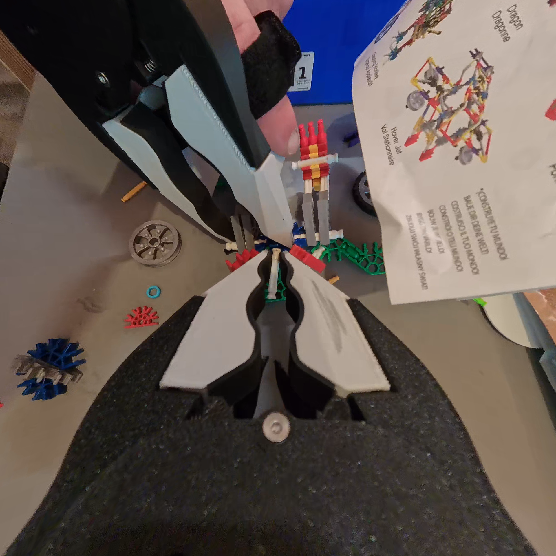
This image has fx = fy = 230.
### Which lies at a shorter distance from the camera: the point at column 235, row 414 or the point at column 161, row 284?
the point at column 235, row 414

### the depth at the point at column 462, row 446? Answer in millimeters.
about 52 mm

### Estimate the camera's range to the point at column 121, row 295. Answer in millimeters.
about 174 mm

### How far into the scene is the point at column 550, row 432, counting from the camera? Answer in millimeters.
about 147 mm

